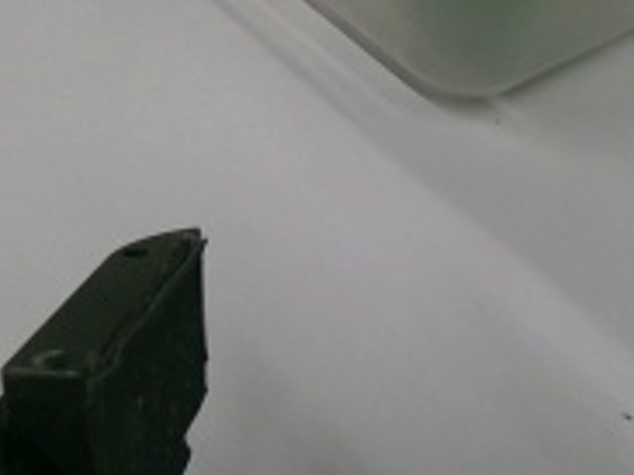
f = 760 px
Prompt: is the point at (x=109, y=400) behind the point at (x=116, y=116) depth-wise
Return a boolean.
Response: false

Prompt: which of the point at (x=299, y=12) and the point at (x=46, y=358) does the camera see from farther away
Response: The farther one is the point at (x=299, y=12).

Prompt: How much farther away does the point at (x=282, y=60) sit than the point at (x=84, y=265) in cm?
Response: Roughly 5.7 centimetres.

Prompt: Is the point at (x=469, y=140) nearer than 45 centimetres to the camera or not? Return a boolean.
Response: true

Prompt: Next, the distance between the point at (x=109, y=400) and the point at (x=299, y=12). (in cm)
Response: It comes to 19.8 centimetres.

